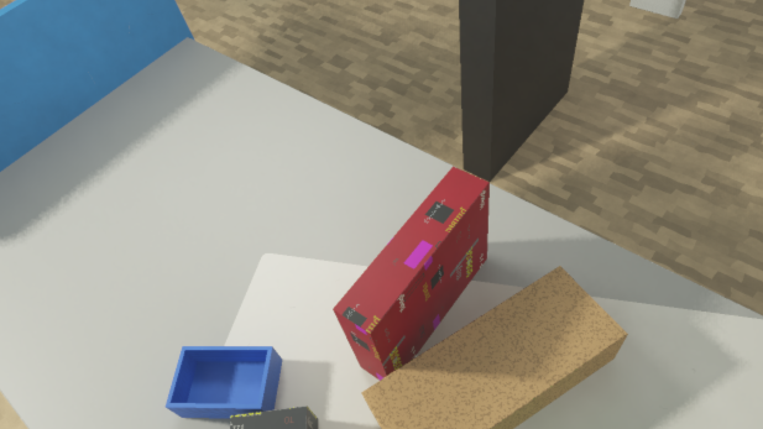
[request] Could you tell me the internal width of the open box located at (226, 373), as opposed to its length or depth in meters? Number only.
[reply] 0.06
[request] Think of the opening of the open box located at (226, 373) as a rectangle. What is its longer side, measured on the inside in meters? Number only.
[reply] 0.10
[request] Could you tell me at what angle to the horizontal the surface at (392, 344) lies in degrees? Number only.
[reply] 90
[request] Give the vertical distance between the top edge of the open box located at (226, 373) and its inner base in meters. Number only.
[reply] 0.04
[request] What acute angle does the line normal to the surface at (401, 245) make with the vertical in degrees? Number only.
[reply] 0
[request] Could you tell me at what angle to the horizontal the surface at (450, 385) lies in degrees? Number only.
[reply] 0
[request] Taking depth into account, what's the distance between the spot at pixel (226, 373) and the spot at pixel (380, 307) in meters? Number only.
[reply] 0.26
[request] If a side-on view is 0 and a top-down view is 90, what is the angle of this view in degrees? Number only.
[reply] 52
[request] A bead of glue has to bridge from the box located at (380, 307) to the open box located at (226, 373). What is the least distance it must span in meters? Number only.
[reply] 0.10
